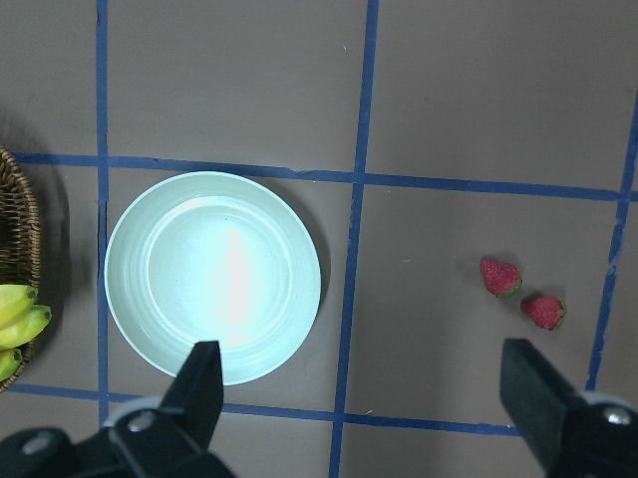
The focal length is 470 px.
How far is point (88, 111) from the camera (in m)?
0.423
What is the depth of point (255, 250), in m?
0.431
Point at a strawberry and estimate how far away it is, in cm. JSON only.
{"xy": [501, 278], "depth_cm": 40.6}
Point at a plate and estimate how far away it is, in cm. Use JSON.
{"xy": [211, 258], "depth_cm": 43.4}
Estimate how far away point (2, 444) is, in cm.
9.3
